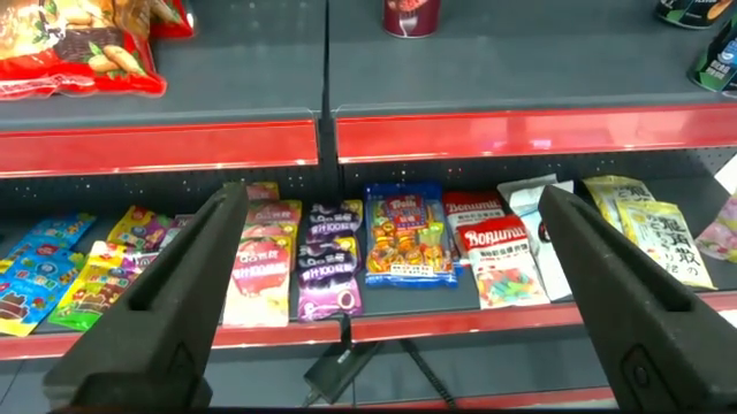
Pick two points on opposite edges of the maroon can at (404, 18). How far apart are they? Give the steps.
True size ≈ 5.9 cm
Edges: (384, 18), (438, 18)
Size in pixels = 438 - 384 = 54 px
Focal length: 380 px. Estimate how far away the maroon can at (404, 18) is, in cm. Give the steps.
Depth = focal length × true size / size in pixels = 380 × 5.9 / 54 = 41.5 cm
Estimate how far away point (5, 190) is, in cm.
76.8
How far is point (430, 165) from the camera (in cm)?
73.7
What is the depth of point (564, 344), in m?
0.930
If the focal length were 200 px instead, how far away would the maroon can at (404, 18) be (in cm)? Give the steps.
Depth = focal length × true size / size in pixels = 200 × 5.9 / 54 = 21.9 cm
